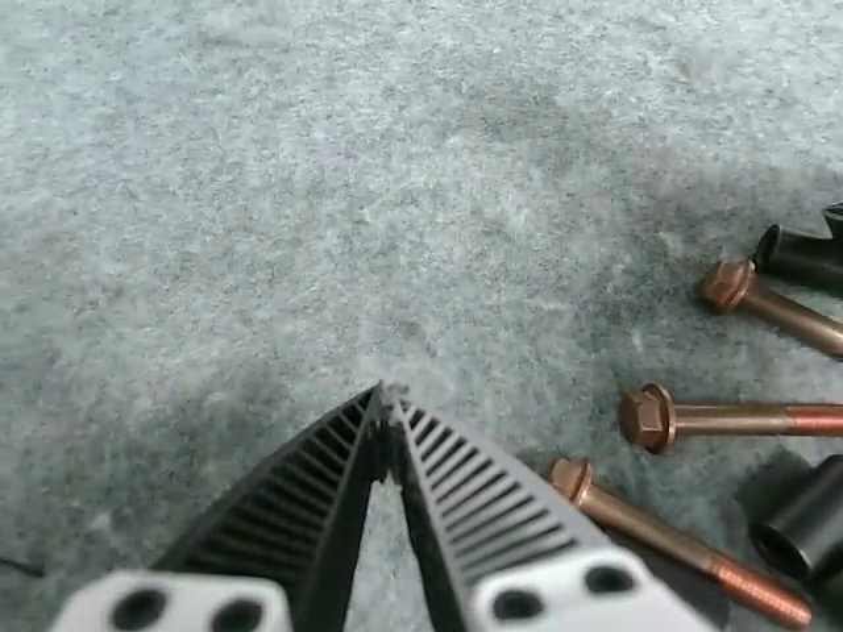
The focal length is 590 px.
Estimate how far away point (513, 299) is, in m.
0.197
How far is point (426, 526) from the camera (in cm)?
9.5
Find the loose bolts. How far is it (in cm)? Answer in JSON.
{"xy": [722, 419], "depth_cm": 16.9}
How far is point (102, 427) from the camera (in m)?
0.174
